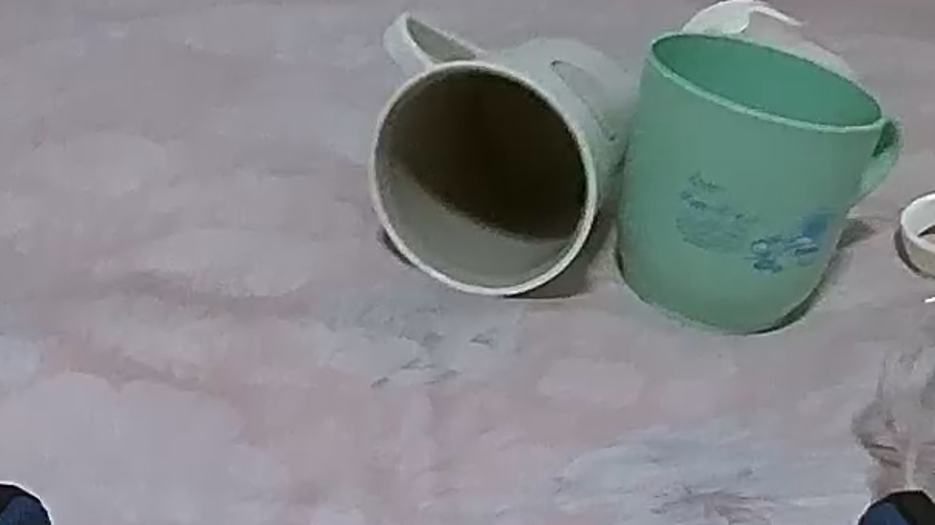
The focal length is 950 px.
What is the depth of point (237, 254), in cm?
33.6
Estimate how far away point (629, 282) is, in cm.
34.3
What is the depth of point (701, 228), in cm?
30.8
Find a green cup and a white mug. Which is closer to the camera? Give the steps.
Green cup: at (755, 145), depth ≈ 28.7 cm
White mug: at (498, 153), depth ≈ 39.0 cm
Depths: 28.7 < 39.0
Closer to the camera: green cup
